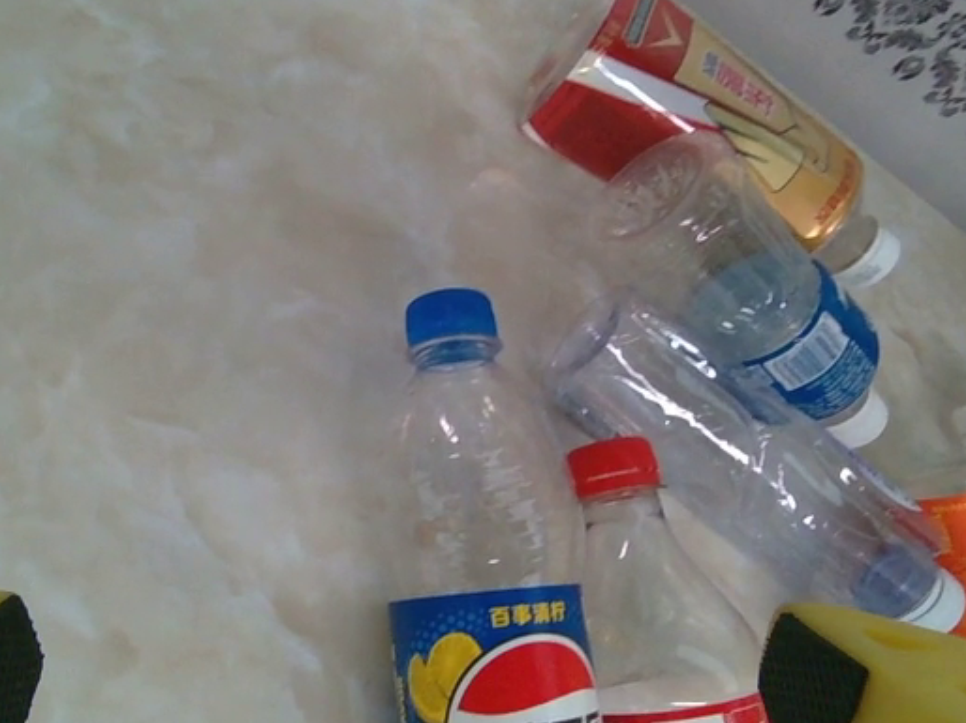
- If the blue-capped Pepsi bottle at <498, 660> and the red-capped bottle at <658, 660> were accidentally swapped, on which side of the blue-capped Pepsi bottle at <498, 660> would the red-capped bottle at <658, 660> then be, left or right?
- Left.
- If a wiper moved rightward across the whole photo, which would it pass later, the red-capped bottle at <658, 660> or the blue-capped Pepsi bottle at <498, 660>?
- The red-capped bottle.
